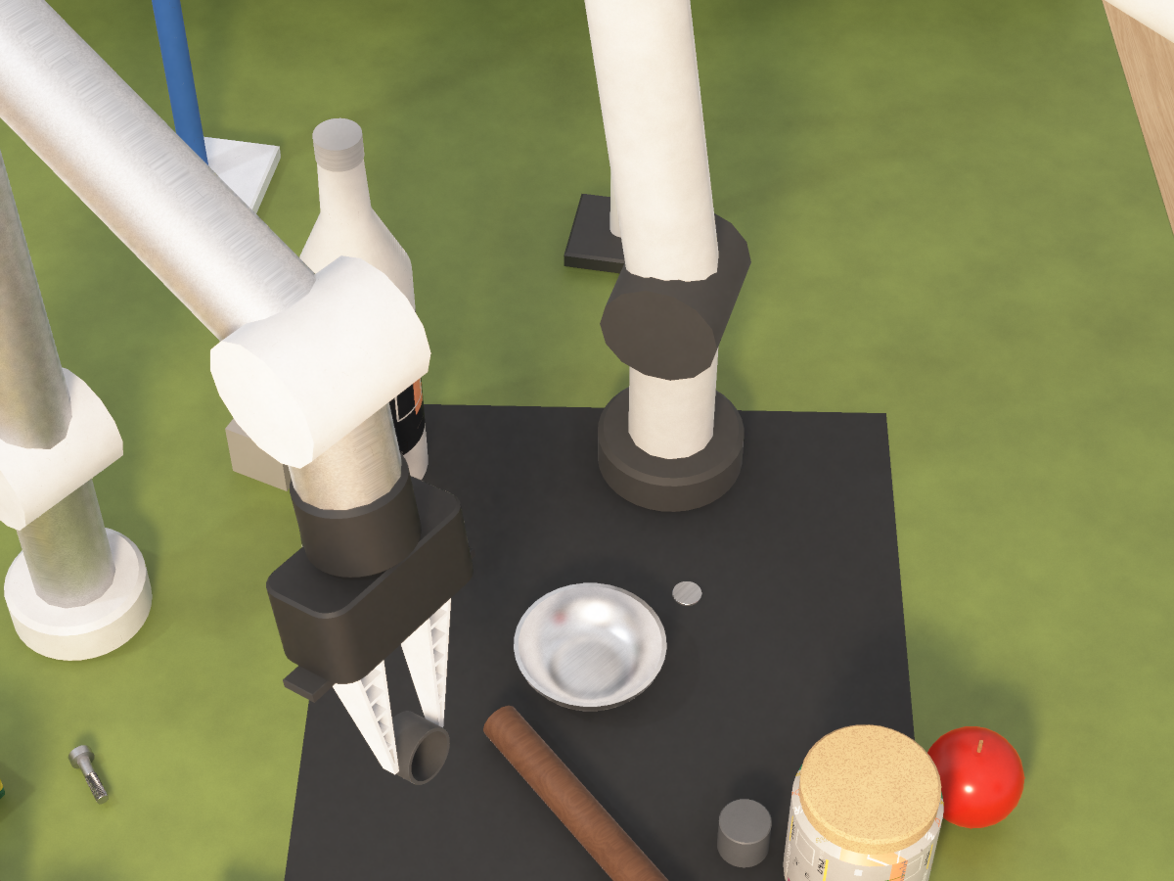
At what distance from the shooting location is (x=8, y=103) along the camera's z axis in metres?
1.02

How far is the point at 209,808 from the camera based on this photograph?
134.5 centimetres

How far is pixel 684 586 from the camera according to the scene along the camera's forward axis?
145.6cm

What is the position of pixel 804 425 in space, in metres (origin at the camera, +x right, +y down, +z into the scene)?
(0.157, -0.011, 1.557)

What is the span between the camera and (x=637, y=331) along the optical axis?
4.551ft

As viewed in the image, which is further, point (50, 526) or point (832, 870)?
point (50, 526)

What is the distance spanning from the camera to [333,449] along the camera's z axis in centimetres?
102.1

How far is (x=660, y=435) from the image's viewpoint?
1473mm

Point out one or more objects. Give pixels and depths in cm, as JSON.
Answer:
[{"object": "bowl", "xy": [590, 646], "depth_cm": 142.1}, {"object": "coin", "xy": [687, 593], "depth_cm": 145.2}]

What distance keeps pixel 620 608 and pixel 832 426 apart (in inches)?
9.28

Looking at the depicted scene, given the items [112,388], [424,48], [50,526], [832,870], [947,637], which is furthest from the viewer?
[424,48]

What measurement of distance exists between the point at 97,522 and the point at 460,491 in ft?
0.86

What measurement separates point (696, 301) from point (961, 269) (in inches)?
14.89

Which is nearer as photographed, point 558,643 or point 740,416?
point 558,643

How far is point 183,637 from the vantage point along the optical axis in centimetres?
143.2

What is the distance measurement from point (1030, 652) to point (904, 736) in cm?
20.1

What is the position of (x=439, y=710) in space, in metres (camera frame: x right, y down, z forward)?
(-0.081, 0.148, 1.186)

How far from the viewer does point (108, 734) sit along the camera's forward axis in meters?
1.38
